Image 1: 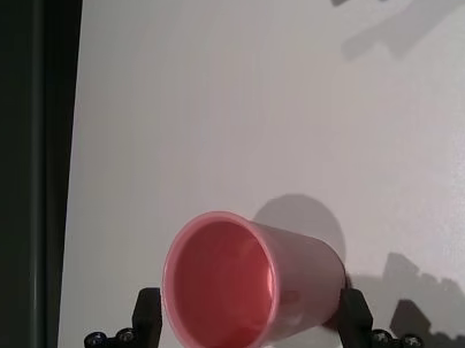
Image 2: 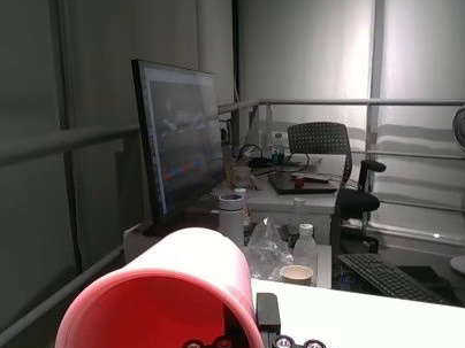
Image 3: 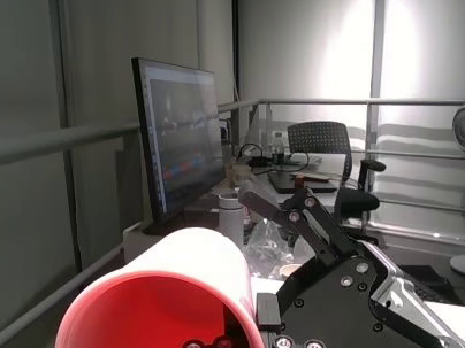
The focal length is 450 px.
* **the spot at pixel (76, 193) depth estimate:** 133.1 cm
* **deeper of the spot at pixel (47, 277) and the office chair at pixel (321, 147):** the office chair at pixel (321, 147)
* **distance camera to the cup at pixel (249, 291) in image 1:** 24.4 cm
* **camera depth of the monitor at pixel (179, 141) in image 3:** 117.1 cm
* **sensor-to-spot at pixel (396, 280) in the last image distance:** 33.2 cm
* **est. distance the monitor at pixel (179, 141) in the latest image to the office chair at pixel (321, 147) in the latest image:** 181.7 cm
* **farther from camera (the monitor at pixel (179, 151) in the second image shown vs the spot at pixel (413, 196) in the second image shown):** the spot at pixel (413, 196) in the second image shown
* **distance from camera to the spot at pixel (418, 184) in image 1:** 22.7 cm
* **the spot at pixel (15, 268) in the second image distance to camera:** 108.5 cm
